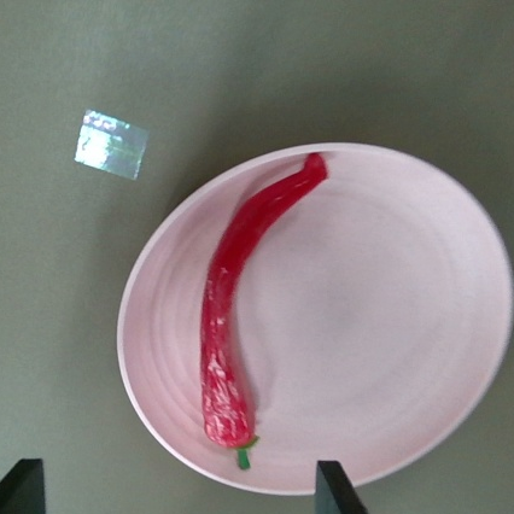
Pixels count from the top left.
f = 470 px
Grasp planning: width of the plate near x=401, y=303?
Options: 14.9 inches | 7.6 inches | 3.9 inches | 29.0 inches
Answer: 7.6 inches
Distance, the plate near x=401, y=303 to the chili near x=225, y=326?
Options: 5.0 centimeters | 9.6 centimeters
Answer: 9.6 centimeters
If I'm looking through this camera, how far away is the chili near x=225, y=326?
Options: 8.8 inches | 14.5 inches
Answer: 8.8 inches
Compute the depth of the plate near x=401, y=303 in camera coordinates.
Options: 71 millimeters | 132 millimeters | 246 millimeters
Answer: 246 millimeters
